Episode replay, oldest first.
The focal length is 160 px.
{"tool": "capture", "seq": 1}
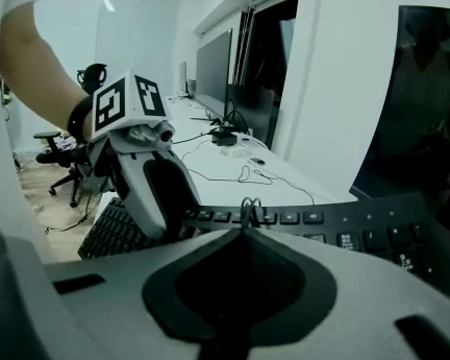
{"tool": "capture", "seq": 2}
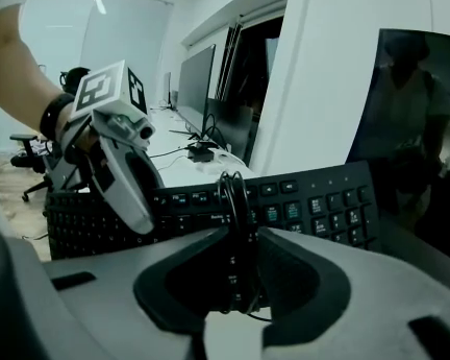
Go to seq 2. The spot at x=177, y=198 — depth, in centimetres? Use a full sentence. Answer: Measured from the camera, the spot at x=177, y=198 is 15.2 cm away.
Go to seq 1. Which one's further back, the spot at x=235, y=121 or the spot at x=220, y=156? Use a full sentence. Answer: Seen from the camera, of the spot at x=235, y=121 and the spot at x=220, y=156 the further one is the spot at x=235, y=121.
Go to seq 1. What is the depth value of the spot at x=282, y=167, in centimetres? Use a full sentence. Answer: By my estimate, the spot at x=282, y=167 is 54.7 cm from the camera.
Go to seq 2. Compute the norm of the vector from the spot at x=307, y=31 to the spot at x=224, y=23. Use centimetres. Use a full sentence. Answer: As the crow flies, the spot at x=307, y=31 to the spot at x=224, y=23 is 118.7 cm.
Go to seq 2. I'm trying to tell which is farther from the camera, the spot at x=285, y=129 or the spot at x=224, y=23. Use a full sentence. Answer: Seen from the camera, of the spot at x=285, y=129 and the spot at x=224, y=23 the further one is the spot at x=224, y=23.
